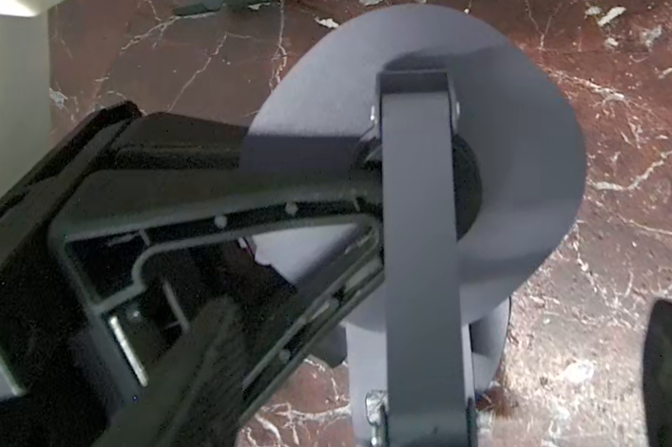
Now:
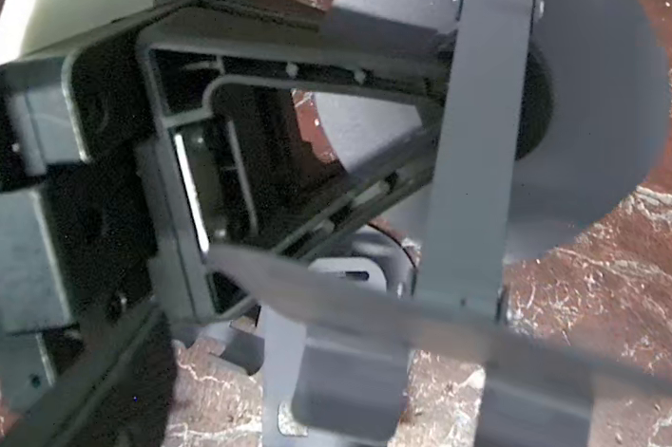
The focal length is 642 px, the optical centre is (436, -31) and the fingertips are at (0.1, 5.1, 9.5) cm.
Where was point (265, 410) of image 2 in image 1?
[355, 398]
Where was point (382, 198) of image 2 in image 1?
[334, 311]
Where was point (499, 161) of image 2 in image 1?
[442, 255]
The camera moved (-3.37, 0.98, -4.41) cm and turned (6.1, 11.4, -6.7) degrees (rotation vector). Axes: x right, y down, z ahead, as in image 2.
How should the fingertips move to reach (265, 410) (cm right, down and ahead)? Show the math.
Match in image 1: (355, 398)
Lens distortion: small
Corrected for the turn = (355, 398) rotated by (-6.1, -11.4, 6.7) degrees = (145, 512)
Disparity in x = 145 - 265 = -120 px
Pixels from centre = 145 - 436 = -291 px
Depth = (focal length · move right - pixels from centre · move ahead) / disparity = (642 · (-3.37) - (-291) · (-4.41)) / (-120) = (-2163.54 - 1283.31) / (-120) = -3446.85 / (-120) = 28.7 cm
Right of the camera ≈ -7.6 cm
Down from the camera ≈ 18.4 cm
Offset = (right, down, depth) - fingertips = (-7.6, 18.4, 28.7) - (0.1, 5.1, 9.5) = (-7.7, 13.3, 19.2) cm
Between the fingers? no
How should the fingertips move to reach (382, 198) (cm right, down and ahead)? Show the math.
Match in image 1: (334, 311)
Lens distortion: small
Corrected for the turn = (334, 311) rotated by (-6.1, -11.4, 6.7) degrees = (135, 406)
Disparity in x = 135 - 382 = -247 px
Pixels from centre = 135 - 436 = -301 px
Depth = (focal length · move right - pixels from centre · move ahead) / disparity = (642 · (-3.37) - (-301) · (-4.41)) / (-247) = (-2163.54 - 1327.41) / (-247) = -3490.95 / (-247) = 14.1 cm
Right of the camera ≈ -1.2 cm
Down from the camera ≈ 4.7 cm
Offset = (right, down, depth) - fingertips = (-1.2, 4.7, 14.1) - (0.1, 5.1, 9.5) = (-1.3, -0.4, 4.6) cm
Between the fingers? no
